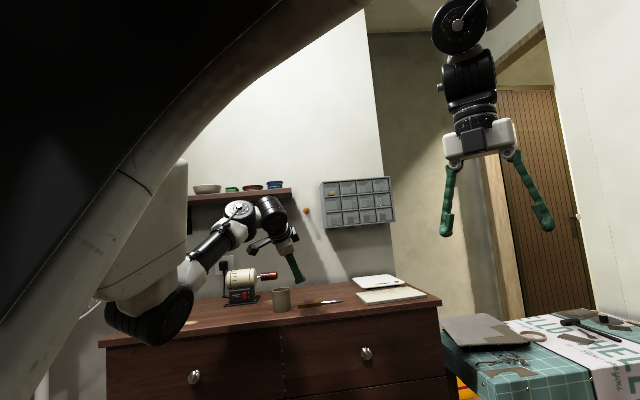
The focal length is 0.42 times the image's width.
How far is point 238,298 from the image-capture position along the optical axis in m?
1.042

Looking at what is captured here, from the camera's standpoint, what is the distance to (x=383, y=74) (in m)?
2.082

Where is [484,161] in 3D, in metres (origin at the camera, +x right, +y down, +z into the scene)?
(1.116, -0.261, 1.916)

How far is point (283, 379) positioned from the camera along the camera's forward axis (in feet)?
2.698

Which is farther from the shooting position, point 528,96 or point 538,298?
point 528,96

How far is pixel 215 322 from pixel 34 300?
32.38 inches

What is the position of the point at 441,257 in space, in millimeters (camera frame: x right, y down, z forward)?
(843, 399, 1959)

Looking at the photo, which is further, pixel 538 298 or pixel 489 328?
pixel 538 298

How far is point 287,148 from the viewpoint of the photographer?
4.422ft

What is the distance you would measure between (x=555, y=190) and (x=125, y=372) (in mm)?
2557

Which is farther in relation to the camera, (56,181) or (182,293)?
(182,293)

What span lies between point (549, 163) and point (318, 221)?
5.922 ft

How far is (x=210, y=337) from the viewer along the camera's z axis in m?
0.817

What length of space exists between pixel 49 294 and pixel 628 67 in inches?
68.31

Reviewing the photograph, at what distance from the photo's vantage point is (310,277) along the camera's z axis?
128.8 centimetres

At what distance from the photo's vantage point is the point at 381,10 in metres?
1.899

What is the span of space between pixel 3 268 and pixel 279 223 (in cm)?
62.7

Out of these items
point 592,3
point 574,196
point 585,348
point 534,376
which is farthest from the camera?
point 574,196

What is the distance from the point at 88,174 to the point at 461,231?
2174mm

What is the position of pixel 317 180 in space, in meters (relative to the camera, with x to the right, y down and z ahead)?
(-0.012, -0.093, 1.342)

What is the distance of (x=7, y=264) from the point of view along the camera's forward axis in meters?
0.108

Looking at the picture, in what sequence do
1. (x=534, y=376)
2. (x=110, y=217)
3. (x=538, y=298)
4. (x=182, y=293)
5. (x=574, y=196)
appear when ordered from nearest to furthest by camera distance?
1. (x=110, y=217)
2. (x=182, y=293)
3. (x=534, y=376)
4. (x=538, y=298)
5. (x=574, y=196)

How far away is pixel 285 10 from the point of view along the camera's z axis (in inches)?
5.03
